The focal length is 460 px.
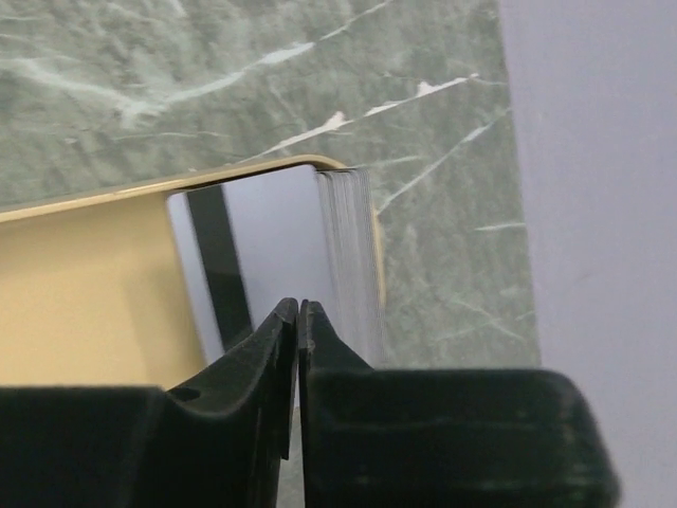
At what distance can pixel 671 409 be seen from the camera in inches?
14.03

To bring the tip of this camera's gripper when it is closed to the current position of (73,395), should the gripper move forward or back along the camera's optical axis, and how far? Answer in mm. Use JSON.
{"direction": "back", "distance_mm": 116}

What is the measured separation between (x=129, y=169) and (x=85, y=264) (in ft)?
0.13

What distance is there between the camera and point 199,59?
0.19 meters

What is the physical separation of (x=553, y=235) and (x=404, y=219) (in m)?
0.15

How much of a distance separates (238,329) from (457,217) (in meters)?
0.21

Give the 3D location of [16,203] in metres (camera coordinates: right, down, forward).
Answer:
(-0.114, -0.018, 0.156)

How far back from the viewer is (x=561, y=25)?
0.30 m

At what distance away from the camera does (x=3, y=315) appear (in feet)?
0.51

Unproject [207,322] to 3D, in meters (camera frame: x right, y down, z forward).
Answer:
(-0.045, 0.023, 0.155)

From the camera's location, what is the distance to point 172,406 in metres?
0.04

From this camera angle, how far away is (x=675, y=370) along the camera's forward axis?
1.122 ft

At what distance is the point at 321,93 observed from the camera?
0.769ft

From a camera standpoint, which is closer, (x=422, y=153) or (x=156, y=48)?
(x=156, y=48)

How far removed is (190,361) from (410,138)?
179mm

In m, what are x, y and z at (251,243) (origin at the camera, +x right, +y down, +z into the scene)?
(-0.029, -0.003, 0.153)

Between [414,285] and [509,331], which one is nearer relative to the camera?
[414,285]

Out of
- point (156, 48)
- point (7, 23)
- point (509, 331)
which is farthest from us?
point (509, 331)

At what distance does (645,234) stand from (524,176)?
92 mm

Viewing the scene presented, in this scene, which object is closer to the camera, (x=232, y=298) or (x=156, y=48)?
(x=232, y=298)

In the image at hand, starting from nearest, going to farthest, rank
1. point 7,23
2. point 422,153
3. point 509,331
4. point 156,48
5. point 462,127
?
1. point 7,23
2. point 156,48
3. point 422,153
4. point 462,127
5. point 509,331

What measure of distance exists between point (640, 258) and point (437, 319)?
0.15 m

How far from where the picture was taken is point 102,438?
0.03 metres

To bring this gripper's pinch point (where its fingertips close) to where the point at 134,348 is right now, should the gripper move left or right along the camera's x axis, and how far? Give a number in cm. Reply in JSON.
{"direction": "left", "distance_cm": 7.1}

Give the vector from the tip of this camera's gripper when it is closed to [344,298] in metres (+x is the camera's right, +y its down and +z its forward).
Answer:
(0.015, -0.001, 0.028)

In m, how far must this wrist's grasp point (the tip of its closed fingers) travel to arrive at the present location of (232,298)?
0.02

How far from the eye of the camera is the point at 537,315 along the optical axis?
1.348 ft
